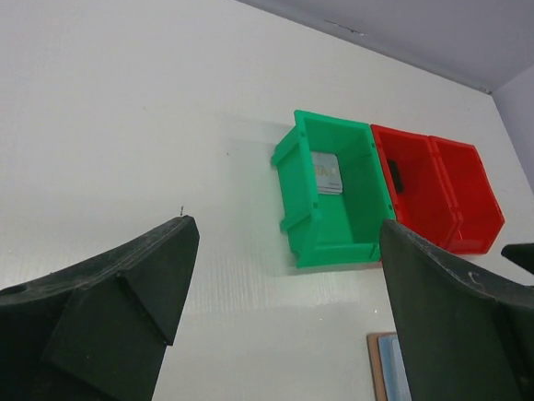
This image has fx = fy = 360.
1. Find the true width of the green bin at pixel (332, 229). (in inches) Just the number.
5.0
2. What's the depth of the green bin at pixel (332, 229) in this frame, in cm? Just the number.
47.2
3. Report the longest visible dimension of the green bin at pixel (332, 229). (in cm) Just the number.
18.0
